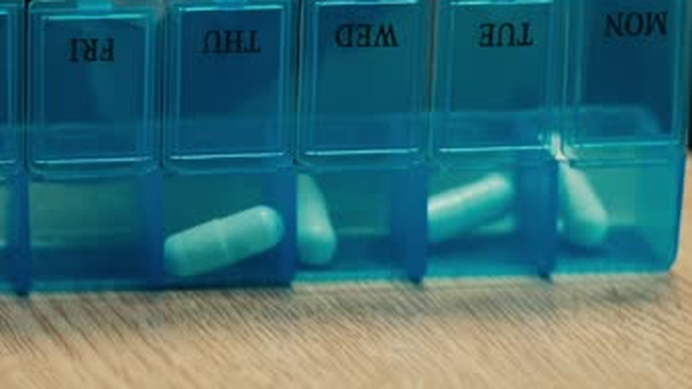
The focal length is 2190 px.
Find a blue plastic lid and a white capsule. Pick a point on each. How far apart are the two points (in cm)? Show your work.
Blue plastic lid: pixel (363, 72), depth ≈ 33.9 cm
White capsule: pixel (222, 241), depth ≈ 33.7 cm
Gap in the image plane ≈ 3.4 cm
Depth gap = 33.9 - 33.7 = 0.2 cm
Distance = √(gap in the image plane² + depth gap²) = √(3.4² + 0.2²) = 3.4 cm
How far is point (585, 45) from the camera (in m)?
0.343
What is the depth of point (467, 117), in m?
0.342
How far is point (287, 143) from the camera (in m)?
0.339
